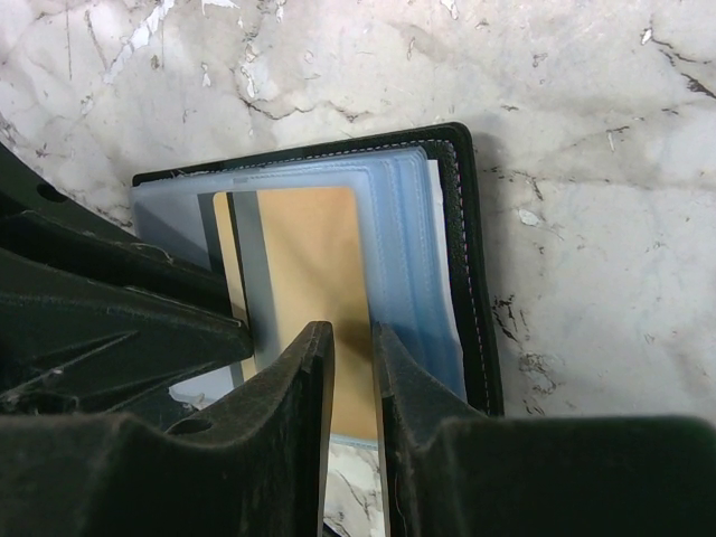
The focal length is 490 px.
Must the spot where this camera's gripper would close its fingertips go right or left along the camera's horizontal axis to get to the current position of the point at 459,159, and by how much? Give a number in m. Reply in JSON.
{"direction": "right", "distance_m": 0.027}

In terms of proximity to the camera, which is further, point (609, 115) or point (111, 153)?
point (111, 153)

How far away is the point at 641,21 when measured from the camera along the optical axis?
0.10 metres

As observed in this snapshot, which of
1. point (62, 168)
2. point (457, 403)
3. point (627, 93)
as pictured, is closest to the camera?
point (457, 403)

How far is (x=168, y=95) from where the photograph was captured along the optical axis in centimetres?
19.2

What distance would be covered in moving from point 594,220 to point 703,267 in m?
0.03

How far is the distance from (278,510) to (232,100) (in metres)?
0.14

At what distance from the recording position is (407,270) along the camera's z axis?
13.2 cm

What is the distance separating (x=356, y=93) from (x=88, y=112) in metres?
0.15

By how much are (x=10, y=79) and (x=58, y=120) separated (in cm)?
5.0

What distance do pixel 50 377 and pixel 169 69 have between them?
0.12m

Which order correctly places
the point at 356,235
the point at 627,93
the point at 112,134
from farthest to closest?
1. the point at 112,134
2. the point at 356,235
3. the point at 627,93

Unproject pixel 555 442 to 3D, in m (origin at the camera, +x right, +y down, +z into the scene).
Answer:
(0.013, 0.012, 0.032)

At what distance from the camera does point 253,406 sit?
0.08 m

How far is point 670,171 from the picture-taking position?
0.338 feet

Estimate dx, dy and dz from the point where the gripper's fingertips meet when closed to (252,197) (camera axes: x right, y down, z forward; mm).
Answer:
(-32, -43, 8)

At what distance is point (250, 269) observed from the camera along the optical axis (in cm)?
16.6

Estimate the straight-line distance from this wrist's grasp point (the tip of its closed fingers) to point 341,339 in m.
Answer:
0.005

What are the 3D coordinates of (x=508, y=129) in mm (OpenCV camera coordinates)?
(38, -35, 121)

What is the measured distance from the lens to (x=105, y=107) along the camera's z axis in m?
0.22

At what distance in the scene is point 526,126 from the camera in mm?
118

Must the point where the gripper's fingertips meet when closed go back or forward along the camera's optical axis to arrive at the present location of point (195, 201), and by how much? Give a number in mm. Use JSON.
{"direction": "forward", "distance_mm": 26}

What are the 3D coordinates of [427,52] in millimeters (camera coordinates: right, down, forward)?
(19, -57, 128)

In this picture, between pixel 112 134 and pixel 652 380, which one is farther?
pixel 112 134

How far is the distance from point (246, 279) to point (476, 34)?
0.10 meters

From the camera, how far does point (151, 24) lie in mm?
188

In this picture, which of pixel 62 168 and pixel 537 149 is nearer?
pixel 537 149
